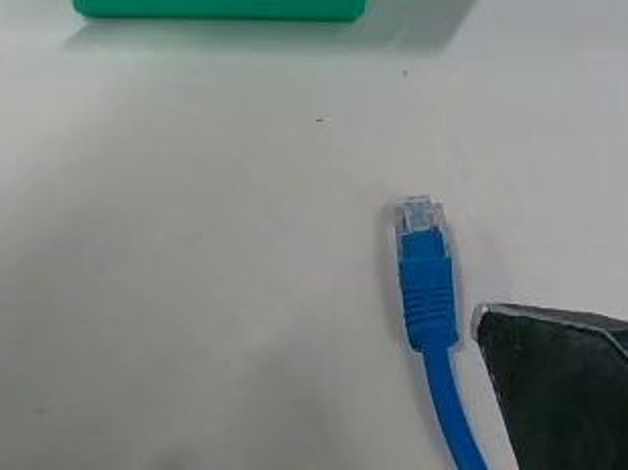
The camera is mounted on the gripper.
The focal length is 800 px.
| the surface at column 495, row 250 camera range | 19 centimeters |
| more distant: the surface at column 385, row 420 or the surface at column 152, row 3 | The surface at column 152, row 3 |
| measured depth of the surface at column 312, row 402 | 16 centimeters |
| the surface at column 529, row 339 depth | 9 centimeters |
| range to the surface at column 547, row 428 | 9 centimeters |
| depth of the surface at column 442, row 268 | 18 centimeters |
